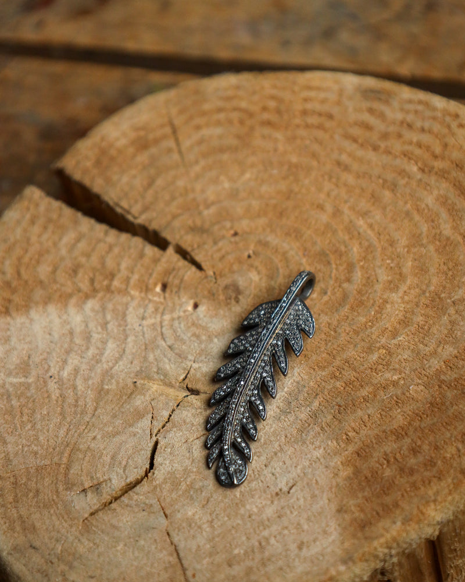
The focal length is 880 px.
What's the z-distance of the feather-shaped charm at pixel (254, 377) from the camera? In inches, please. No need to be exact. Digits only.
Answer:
7
